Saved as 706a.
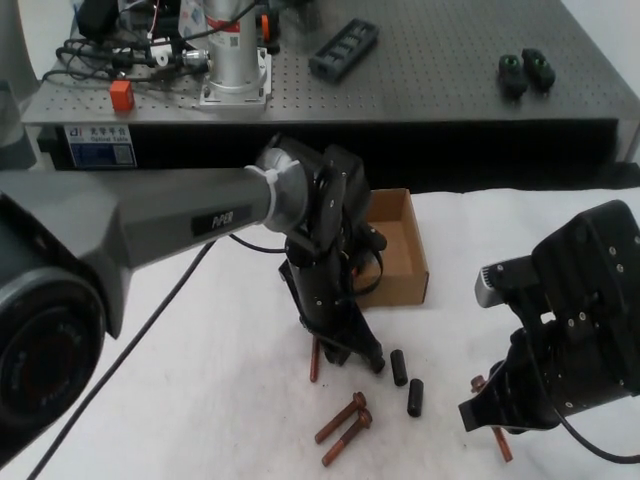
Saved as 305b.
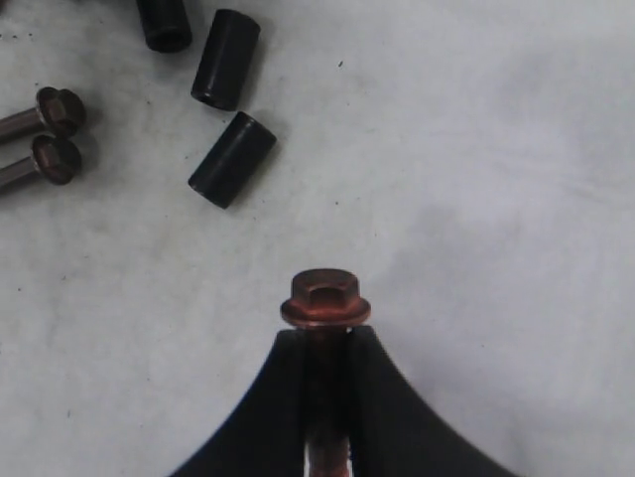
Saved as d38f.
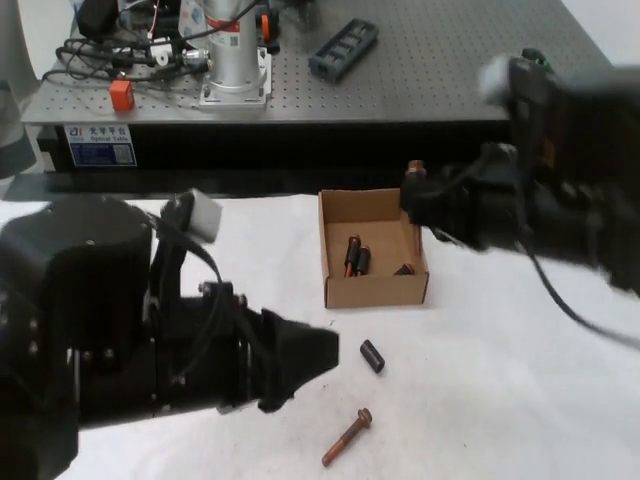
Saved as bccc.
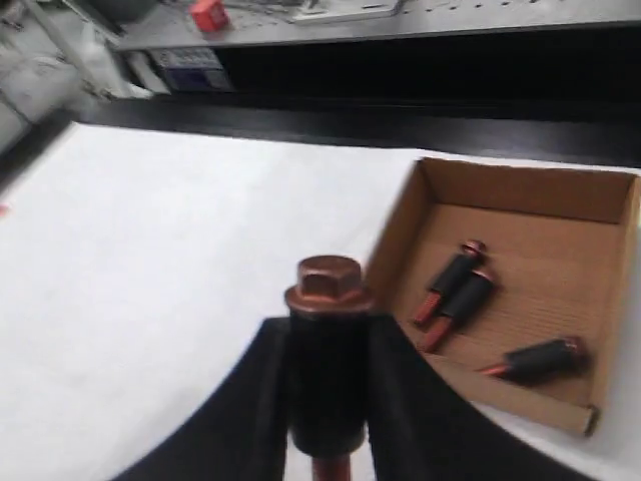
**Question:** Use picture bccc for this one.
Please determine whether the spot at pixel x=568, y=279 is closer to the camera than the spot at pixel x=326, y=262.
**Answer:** No.

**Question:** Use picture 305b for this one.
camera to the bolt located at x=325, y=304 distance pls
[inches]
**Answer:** 4.1

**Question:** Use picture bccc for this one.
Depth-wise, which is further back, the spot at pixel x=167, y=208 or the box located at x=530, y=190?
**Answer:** spot at pixel x=167, y=208

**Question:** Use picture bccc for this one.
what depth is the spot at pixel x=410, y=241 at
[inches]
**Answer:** 16.3

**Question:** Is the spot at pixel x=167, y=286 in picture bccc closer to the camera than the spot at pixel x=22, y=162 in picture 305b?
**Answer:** No.

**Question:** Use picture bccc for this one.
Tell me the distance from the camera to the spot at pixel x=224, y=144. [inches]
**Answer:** 25.2

